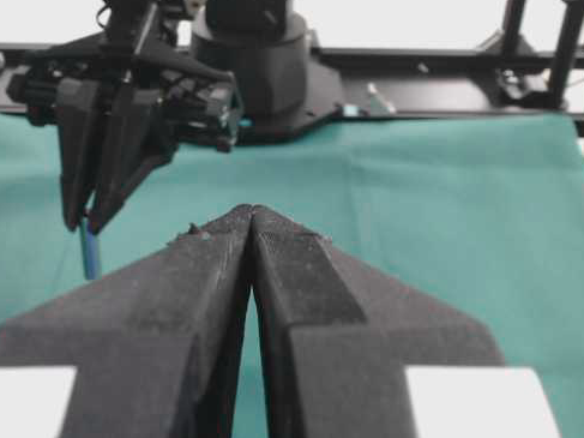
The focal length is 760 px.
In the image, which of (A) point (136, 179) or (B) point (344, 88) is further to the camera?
(B) point (344, 88)

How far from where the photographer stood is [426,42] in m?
0.836

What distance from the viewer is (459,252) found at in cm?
54.4

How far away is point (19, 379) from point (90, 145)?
0.973 feet

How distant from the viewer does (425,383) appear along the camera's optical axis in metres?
0.056

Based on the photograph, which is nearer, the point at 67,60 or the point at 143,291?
the point at 143,291

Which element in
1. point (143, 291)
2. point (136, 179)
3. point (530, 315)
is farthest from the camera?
point (530, 315)

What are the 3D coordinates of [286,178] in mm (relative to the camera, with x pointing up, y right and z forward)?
(32, -5, 601)

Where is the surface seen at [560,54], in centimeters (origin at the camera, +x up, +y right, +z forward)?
(15.9, 25.9, 75.0)

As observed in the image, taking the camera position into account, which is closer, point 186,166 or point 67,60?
point 67,60

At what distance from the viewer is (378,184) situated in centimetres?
60.2

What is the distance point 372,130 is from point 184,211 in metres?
0.194

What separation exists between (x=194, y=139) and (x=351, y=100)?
35.9 centimetres

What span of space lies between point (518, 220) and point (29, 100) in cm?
36.8

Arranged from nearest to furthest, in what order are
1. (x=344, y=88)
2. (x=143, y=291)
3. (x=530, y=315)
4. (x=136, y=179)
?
(x=143, y=291)
(x=136, y=179)
(x=530, y=315)
(x=344, y=88)

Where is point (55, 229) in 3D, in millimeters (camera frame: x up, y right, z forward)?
(-8, -169, 536)

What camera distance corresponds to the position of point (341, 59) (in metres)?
0.776

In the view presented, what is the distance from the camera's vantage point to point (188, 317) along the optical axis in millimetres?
67

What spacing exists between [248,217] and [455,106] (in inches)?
24.96

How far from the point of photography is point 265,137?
2.060ft

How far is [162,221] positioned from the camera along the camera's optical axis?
547 mm

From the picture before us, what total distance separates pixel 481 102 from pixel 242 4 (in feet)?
0.853

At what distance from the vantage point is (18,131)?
24.64 inches
